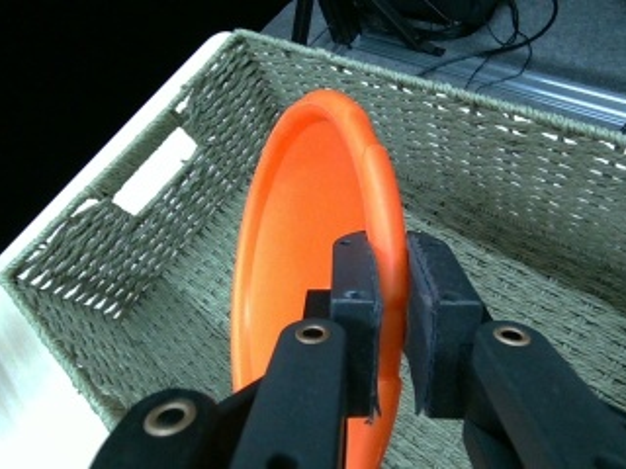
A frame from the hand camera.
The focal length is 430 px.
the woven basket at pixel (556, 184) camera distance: 24.4 cm.
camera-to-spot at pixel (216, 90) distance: 36.0 cm.
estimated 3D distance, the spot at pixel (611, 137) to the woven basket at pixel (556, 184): 5.3 cm.
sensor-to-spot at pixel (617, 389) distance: 23.8 cm.
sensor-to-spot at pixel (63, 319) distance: 30.8 cm.
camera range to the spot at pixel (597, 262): 27.3 cm.
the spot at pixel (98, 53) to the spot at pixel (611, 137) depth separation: 79.3 cm.
